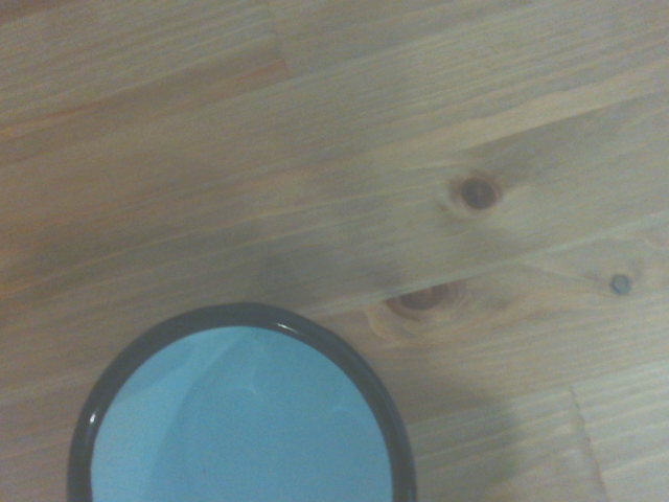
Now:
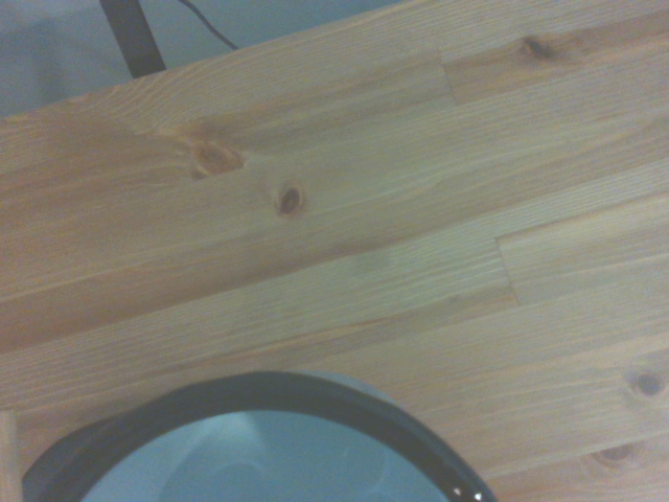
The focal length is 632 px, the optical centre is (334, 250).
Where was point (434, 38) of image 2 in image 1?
out of view
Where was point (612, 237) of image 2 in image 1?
out of view
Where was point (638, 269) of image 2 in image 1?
[474, 12]
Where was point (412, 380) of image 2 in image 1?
[126, 197]
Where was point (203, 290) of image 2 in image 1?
out of view
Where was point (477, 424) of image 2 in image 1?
[219, 259]
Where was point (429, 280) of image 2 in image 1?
[155, 44]
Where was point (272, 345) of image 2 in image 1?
out of view
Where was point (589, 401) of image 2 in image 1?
[386, 219]
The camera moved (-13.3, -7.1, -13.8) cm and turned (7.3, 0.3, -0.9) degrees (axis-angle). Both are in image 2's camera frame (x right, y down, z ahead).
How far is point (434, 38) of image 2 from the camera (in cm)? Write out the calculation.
In image 1: out of view, so can't triangulate
Depth by eye ≈ 43.7 cm
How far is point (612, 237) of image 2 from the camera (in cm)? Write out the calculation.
In image 1: out of view, so can't triangulate
Depth by eye ≈ 39.9 cm
